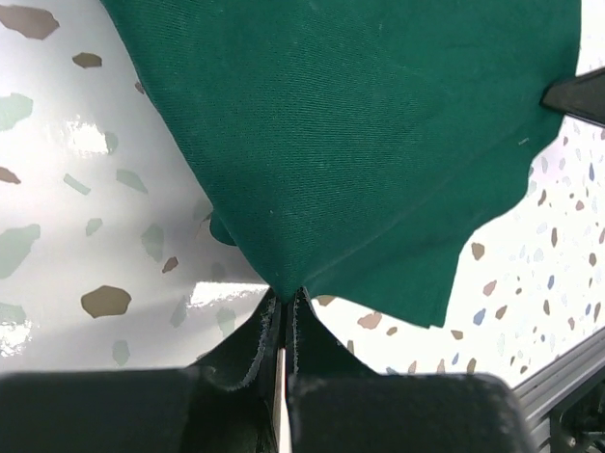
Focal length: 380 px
Check whether the distance from the camera to the point at (316, 62) exceeds 30 cm.
no
Of the point at (548, 359) and the point at (11, 84), is the latter farther from the camera?
no
Verify: the point at (145, 209) has smaller depth from the camera than the point at (536, 216).
yes
Depth of the point at (230, 65) from the viewer, in centimetres? Leave out the unit.
14
Estimate the distance from the camera to the point at (109, 77). Measure in centimetres. Leave out the unit.
16
